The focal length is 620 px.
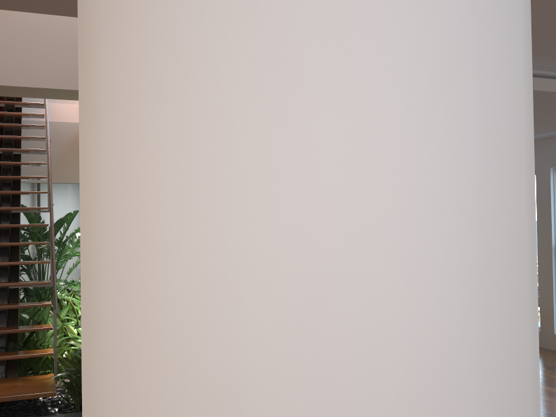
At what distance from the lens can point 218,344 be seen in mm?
323

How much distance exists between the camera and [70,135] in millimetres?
8359

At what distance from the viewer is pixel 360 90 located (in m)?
0.32

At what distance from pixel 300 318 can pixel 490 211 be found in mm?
126

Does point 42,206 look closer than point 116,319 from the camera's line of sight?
No

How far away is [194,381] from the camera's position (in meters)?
0.33

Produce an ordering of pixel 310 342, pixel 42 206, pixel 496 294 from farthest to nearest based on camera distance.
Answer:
1. pixel 42 206
2. pixel 496 294
3. pixel 310 342

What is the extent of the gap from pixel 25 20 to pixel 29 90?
1.50 feet

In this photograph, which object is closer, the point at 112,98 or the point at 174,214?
the point at 174,214

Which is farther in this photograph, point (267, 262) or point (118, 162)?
point (118, 162)

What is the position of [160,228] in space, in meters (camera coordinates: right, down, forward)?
(-0.06, 0.01, 0.34)

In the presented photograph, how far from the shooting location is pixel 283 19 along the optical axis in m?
0.32

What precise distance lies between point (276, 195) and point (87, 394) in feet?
0.65

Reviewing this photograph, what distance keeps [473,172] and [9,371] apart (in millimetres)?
4922

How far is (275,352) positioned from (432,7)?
0.65ft

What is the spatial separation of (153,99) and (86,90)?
84 millimetres

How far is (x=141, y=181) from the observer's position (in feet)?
1.14

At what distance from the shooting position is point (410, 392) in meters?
0.32

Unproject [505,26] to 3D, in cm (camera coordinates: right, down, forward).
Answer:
(13, -11, 37)

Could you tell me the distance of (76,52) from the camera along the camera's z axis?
4.30m

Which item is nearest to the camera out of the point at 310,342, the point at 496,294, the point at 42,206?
the point at 310,342

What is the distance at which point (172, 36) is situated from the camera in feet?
1.10

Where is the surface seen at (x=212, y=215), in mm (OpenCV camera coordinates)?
(-35, 4, 325)
